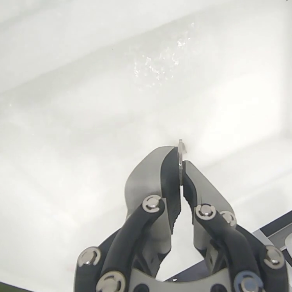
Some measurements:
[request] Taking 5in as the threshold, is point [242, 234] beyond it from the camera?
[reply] no
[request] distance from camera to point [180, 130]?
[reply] The z-distance from the camera to point [180, 130] is 15.0cm.
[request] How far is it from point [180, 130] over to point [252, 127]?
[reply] Measured in 3D, the distance from point [180, 130] to point [252, 127] is 6.9cm.
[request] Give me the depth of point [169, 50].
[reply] The depth of point [169, 50] is 11.9cm.
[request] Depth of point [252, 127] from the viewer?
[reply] The camera is separated from point [252, 127] by 15.8cm.
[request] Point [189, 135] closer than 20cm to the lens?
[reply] yes
